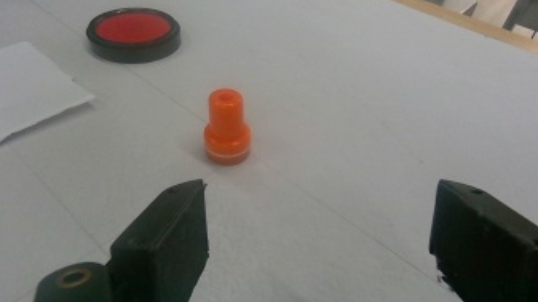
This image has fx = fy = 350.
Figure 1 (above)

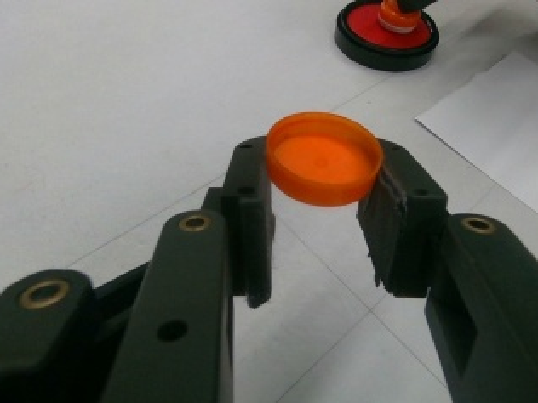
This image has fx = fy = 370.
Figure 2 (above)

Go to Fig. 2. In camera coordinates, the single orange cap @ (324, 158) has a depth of 10.2cm.
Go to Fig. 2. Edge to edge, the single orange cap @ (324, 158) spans 3.1cm.
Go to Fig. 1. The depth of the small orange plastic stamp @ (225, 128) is 18.2cm.
